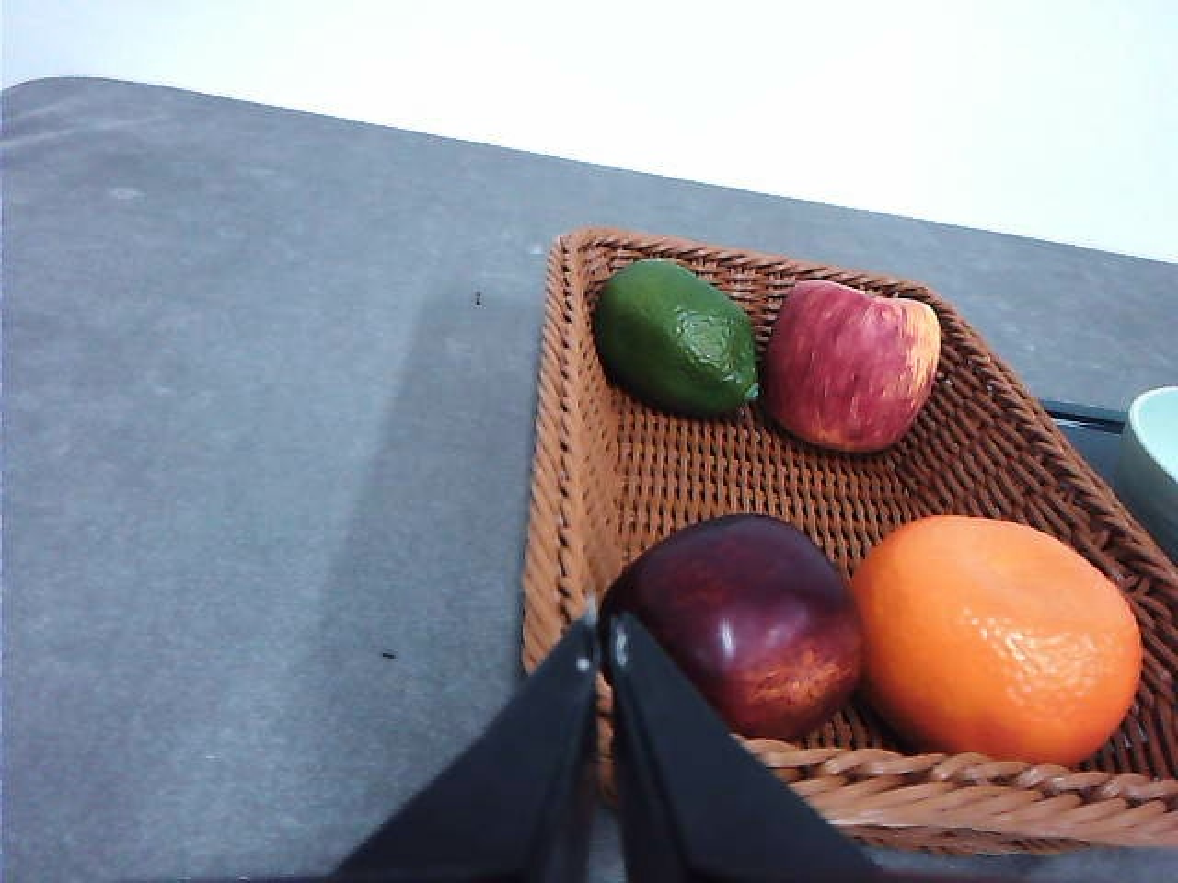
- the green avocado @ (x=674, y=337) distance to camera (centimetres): 34.7
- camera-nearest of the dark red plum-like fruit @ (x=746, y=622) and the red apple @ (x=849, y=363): dark red plum-like fruit
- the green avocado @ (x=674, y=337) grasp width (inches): 2.3
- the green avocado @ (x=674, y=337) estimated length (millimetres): 81
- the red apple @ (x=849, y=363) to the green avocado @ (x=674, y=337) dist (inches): 2.8
